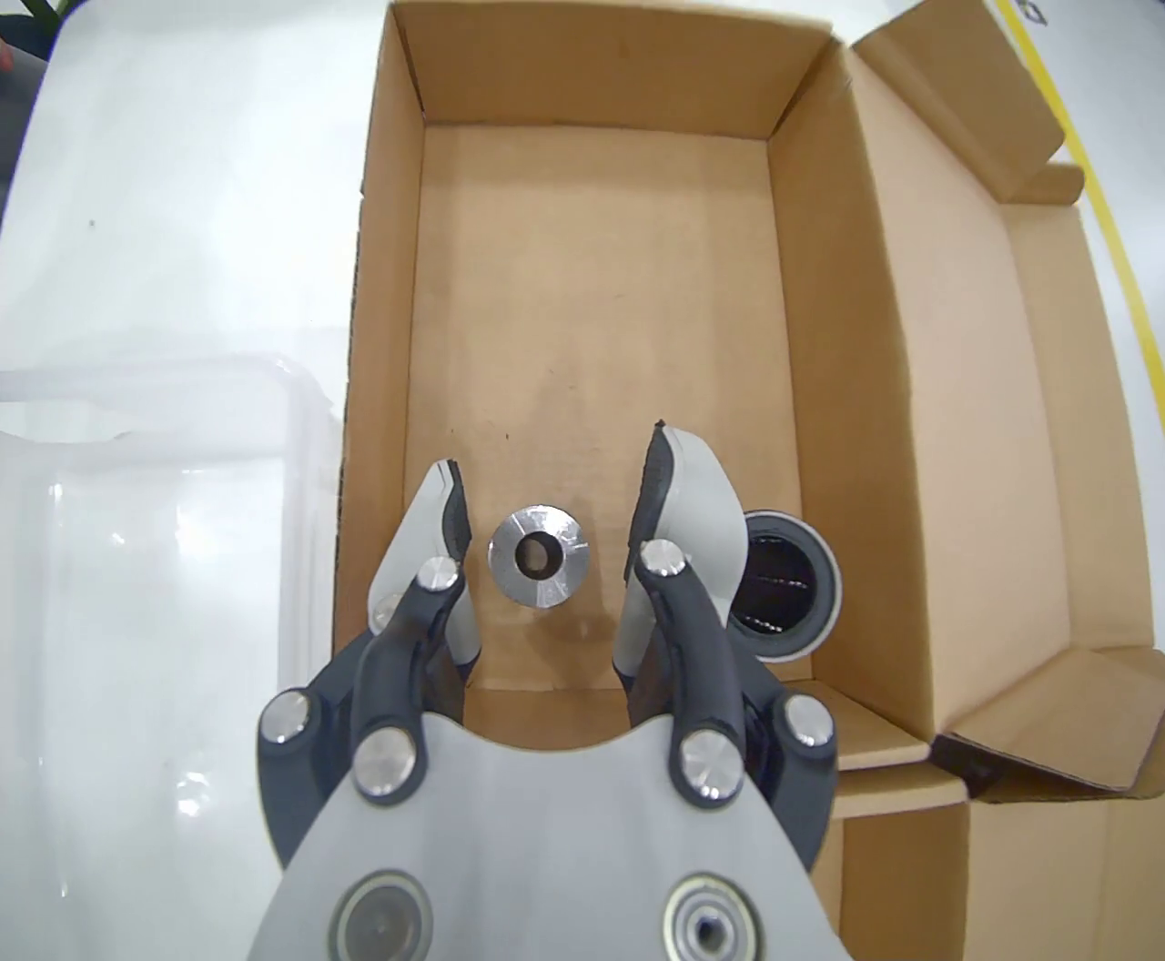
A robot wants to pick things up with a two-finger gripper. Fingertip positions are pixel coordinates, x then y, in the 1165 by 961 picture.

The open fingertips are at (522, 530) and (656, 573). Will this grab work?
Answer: No

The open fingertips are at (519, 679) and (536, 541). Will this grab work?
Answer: No

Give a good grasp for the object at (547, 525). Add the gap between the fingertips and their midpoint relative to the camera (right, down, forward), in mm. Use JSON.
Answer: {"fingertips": [[473, 531], [599, 573]], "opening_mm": 59, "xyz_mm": [-14, 39, 195]}

